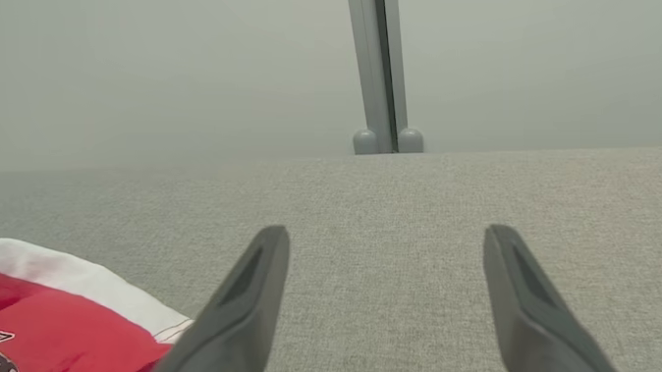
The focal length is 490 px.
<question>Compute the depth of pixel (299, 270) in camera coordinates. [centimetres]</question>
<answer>approximately 31.0 centimetres</answer>
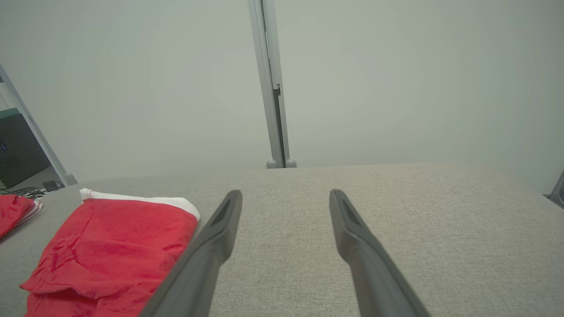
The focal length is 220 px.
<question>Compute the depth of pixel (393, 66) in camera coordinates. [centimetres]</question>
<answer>approximately 61.5 centimetres</answer>
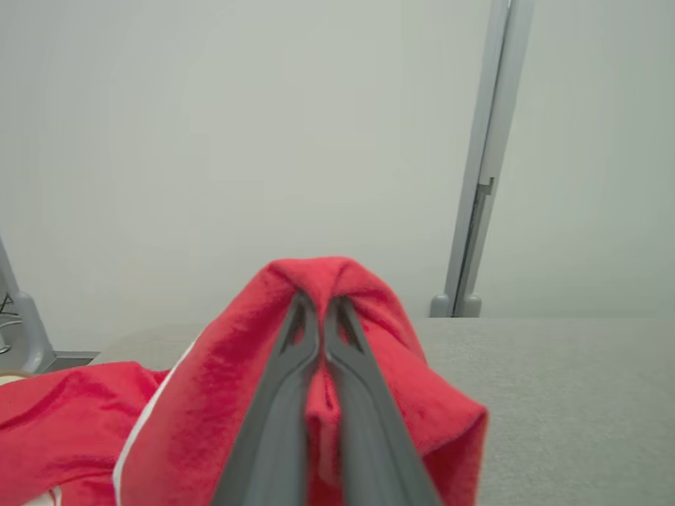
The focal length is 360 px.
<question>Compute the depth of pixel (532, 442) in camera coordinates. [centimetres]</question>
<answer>approximately 29.1 centimetres</answer>
